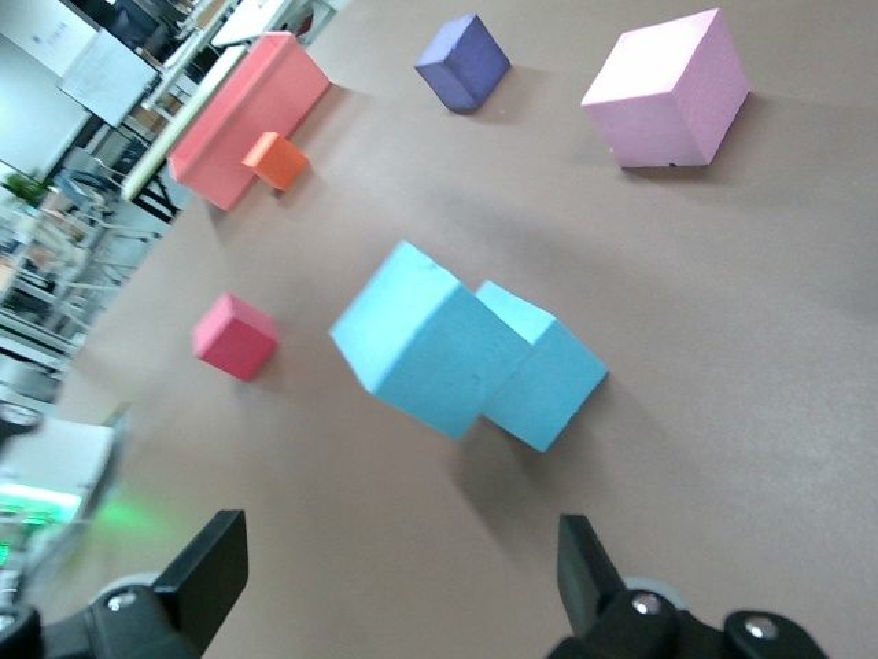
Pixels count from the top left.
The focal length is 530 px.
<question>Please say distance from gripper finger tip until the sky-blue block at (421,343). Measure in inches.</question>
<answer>3.2 inches.</answer>
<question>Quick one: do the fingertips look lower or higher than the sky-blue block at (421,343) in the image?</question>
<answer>Lower.</answer>
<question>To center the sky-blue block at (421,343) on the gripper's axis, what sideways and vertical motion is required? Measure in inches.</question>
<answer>Right by 0.1 inches, up by 1.9 inches.</answer>
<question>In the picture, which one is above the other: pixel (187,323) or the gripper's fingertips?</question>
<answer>Pixel (187,323).</answer>
